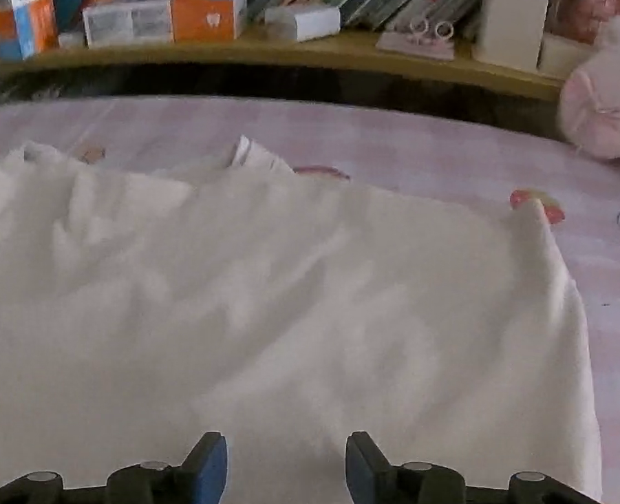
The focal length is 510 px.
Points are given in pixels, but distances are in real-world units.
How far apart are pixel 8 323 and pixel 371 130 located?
0.27 meters

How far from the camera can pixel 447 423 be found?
0.566 ft

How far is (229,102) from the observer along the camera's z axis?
401 mm

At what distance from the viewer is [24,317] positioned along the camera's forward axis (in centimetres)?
21.5

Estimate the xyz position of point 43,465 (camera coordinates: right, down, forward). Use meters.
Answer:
(-0.097, 0.076, 0.158)

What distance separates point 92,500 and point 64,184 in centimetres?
25.5

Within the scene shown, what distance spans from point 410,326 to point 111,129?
28.1 centimetres

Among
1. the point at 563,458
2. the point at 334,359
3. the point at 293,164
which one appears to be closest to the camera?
the point at 563,458

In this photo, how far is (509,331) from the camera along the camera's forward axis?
206 millimetres

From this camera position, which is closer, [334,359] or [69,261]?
[334,359]

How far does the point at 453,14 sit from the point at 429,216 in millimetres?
255

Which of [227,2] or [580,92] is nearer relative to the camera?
[580,92]

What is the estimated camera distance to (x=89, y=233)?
257 mm

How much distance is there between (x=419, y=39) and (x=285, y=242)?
270 mm

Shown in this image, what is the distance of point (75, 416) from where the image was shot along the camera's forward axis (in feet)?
0.58

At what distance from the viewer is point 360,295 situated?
0.724 feet

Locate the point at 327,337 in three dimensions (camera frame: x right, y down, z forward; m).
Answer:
(0.007, 0.033, 0.202)

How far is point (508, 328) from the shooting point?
20.7 centimetres

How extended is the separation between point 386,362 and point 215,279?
0.277 ft

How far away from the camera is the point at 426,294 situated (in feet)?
0.73

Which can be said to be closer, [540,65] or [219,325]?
[219,325]

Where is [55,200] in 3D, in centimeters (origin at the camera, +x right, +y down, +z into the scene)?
(-15.0, -3.5, 28.0)

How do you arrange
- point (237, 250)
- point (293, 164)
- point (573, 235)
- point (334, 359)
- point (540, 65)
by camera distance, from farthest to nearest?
point (540, 65), point (293, 164), point (573, 235), point (237, 250), point (334, 359)
